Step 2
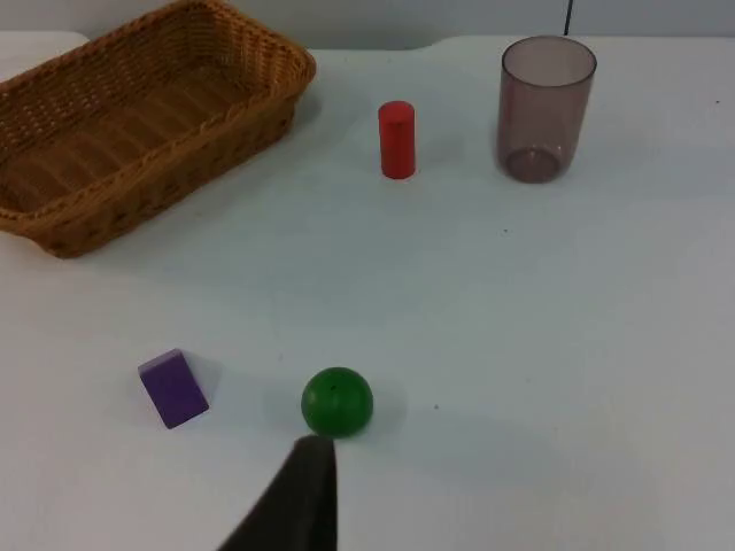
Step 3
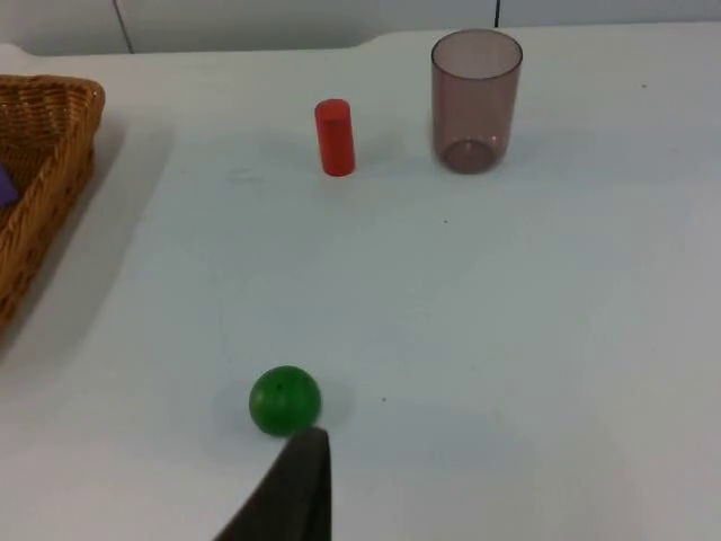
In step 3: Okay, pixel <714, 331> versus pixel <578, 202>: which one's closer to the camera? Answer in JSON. {"result": "pixel <714, 331>"}
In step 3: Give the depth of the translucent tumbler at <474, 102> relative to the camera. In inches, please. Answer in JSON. {"result_in": 20.3}
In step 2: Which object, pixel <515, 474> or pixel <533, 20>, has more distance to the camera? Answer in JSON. {"result": "pixel <533, 20>"}
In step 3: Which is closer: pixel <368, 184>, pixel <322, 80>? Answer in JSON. {"result": "pixel <368, 184>"}
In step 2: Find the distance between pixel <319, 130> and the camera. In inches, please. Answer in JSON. {"result_in": 25.4}
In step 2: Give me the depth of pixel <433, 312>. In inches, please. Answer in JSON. {"result_in": 19.6}
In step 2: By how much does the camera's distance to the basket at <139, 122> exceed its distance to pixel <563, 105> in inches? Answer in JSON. {"result_in": 5.8}
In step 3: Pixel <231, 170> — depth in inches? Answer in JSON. {"result_in": 23.8}
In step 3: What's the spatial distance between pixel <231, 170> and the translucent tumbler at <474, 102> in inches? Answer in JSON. {"result_in": 8.7}
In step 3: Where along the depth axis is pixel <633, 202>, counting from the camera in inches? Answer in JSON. {"result_in": 21.5}
